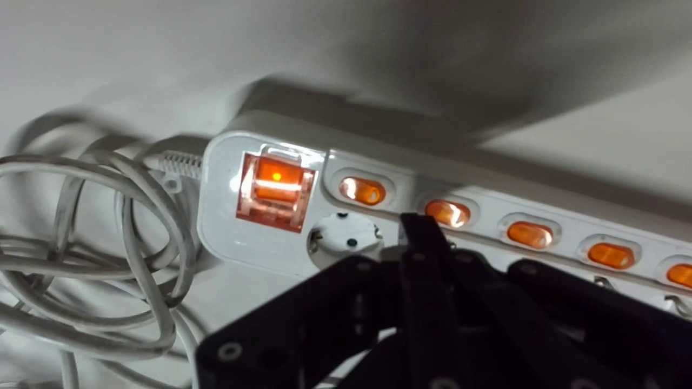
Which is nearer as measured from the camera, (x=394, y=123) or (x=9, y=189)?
(x=394, y=123)

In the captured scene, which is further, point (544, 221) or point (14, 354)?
point (14, 354)

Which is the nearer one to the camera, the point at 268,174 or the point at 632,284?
the point at 268,174

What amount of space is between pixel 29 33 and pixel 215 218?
0.129 meters

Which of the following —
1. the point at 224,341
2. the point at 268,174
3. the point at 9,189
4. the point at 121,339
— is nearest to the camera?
the point at 224,341

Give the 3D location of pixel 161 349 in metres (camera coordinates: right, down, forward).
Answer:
(-0.092, 0.075, 0.195)

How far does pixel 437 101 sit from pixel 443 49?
0.024m

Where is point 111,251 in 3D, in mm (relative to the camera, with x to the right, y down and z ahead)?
(-149, 34, 250)

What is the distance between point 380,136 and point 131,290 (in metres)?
0.190

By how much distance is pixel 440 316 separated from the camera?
0.091 meters

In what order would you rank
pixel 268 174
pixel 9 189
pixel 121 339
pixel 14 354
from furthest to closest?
1. pixel 14 354
2. pixel 121 339
3. pixel 9 189
4. pixel 268 174

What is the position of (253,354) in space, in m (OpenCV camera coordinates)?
(-0.020, 0.034, 0.085)

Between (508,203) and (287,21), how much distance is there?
0.442 ft

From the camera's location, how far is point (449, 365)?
0.241 ft

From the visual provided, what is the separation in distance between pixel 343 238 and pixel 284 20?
109mm

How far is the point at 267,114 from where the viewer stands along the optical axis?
19.1cm

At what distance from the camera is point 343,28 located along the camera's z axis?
18.7 centimetres

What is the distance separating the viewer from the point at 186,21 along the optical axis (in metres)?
0.188

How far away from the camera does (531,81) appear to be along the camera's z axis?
0.194 metres

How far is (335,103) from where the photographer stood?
203mm

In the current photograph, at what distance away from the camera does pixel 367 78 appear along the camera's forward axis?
0.643ft

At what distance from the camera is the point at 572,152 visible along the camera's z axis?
20.9 cm

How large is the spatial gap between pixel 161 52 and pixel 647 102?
0.241 meters
